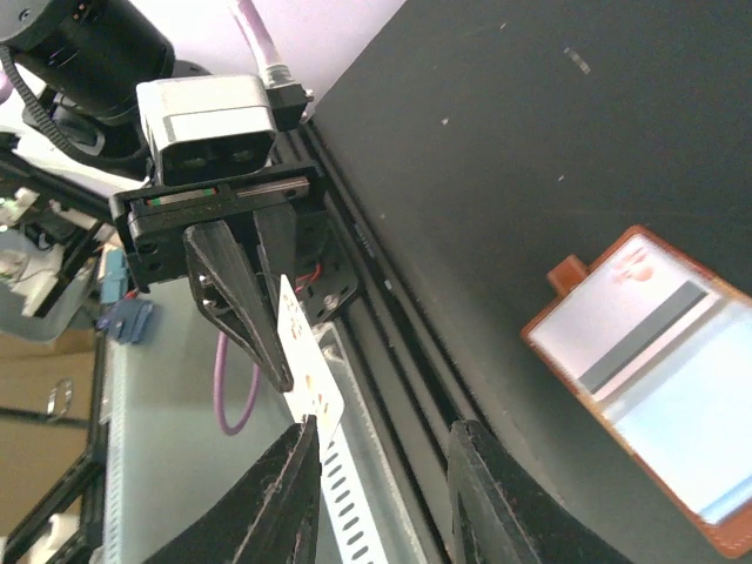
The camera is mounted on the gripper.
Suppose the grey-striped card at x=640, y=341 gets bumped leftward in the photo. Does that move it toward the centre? Yes.
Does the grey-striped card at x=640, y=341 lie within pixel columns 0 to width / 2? No.
